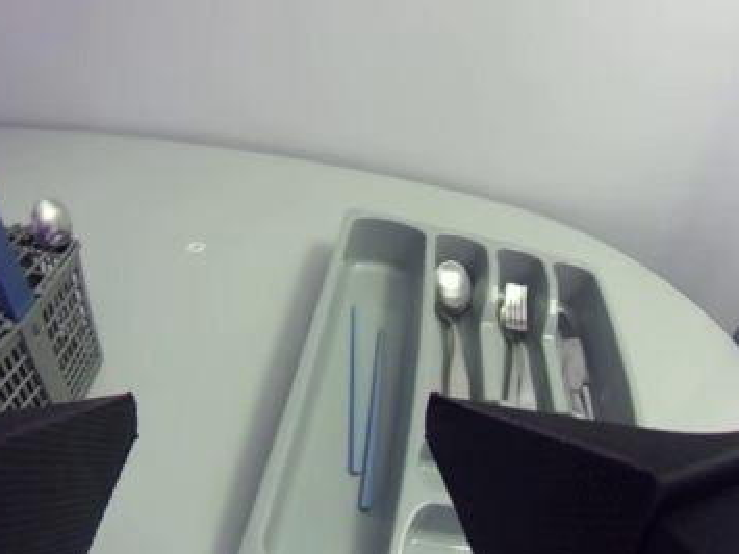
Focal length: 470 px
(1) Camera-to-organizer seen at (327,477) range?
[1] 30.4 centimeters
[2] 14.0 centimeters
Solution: [1] 30.4 centimeters
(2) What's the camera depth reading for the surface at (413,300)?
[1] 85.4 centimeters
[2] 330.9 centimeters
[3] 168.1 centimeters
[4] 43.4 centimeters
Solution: [4] 43.4 centimeters
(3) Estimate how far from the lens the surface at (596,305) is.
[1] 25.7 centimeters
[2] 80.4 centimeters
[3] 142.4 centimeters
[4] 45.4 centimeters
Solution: [4] 45.4 centimeters
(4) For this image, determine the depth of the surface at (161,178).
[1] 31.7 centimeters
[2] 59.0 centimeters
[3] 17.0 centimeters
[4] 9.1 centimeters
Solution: [2] 59.0 centimeters
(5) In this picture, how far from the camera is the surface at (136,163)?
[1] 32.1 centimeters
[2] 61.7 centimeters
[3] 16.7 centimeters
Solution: [2] 61.7 centimeters
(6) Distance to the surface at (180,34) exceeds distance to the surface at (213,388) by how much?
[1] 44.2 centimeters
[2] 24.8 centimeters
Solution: [2] 24.8 centimeters
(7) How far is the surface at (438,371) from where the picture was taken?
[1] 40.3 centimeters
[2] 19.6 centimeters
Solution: [1] 40.3 centimeters
